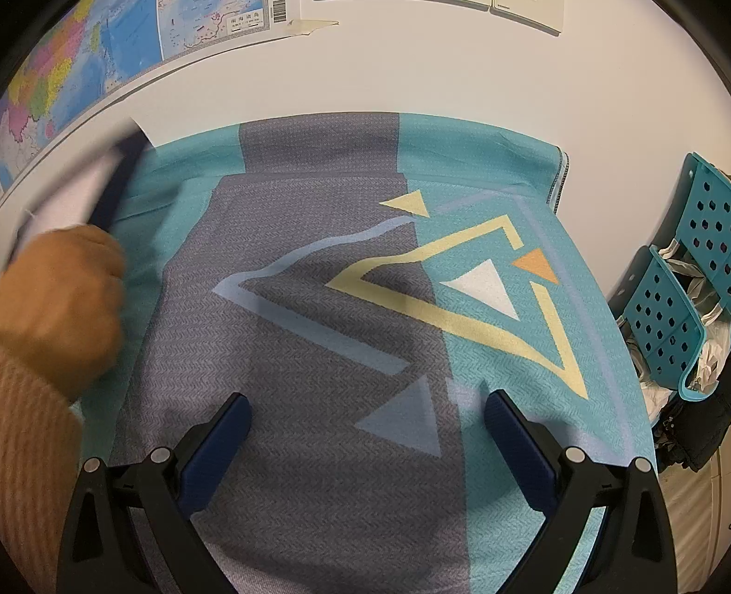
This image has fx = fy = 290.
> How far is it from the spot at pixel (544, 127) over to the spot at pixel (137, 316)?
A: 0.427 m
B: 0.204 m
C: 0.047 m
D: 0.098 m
A
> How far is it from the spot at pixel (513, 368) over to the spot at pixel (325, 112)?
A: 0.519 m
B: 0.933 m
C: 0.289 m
C
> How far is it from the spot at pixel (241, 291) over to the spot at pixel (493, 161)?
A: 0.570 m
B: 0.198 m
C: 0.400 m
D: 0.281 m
D
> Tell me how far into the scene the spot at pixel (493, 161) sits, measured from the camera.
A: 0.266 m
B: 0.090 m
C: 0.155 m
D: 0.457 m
A
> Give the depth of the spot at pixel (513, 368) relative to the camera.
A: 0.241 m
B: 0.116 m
B
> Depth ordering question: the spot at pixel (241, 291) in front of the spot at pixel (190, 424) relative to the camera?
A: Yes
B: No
B
